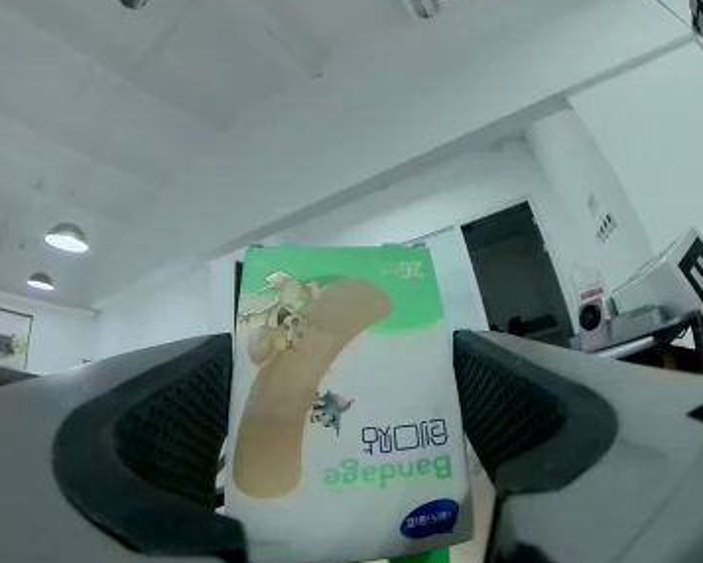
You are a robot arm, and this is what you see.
1. If I'm looking through this camera, how far away is point x=428, y=8, in meters?
2.03 m
2. Okay, point x=430, y=60 versus point x=81, y=172: which one's closer to the camera?
point x=430, y=60
3. Please verify whether the lens is less than 1 m from point x=264, y=24.
no
4. Let me know the depth of point x=107, y=63. Measure in meters.
2.17 m
5. How far does point x=469, y=81 lie from the point of view of this shot, in meters?
1.90 m
6. Please report the distance between the lens and point x=115, y=201. Measure in meters.
4.55 m
